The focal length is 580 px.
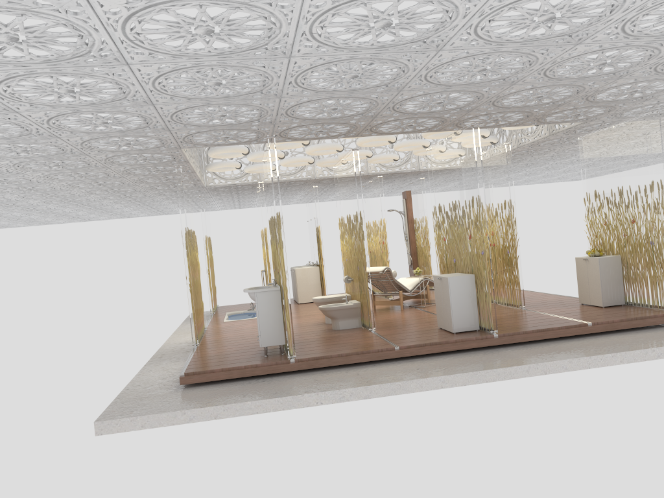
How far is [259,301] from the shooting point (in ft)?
22.8

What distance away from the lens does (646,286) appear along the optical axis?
789 centimetres

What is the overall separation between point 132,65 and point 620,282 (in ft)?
23.7

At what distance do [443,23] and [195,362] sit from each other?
4855mm

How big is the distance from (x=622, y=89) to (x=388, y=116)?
277cm

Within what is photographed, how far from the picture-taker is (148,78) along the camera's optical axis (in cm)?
479

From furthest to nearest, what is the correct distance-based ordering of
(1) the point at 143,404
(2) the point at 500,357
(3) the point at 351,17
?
(2) the point at 500,357
(1) the point at 143,404
(3) the point at 351,17

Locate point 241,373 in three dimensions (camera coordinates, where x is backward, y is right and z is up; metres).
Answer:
(-6.52, -1.02, -1.41)

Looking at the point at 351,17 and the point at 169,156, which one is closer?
the point at 351,17

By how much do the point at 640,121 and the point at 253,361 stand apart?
19.6ft

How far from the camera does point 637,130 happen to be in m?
7.77

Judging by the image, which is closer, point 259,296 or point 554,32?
point 554,32

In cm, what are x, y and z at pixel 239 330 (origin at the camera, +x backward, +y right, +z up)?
(-956, -154, -135)

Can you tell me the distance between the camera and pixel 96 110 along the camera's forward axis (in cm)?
557

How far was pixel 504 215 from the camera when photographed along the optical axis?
9166 mm

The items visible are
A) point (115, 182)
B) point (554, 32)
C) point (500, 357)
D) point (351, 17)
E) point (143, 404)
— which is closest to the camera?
point (351, 17)

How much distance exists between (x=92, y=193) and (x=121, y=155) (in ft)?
14.5

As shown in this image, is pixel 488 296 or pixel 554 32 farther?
pixel 488 296

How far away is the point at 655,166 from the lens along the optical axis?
24.6 ft

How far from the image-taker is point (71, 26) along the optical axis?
3.58 m

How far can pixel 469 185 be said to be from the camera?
7.27 meters

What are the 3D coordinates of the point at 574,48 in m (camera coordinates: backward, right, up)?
(-5.03, 2.12, 1.75)

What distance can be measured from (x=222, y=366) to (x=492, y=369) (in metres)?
3.01
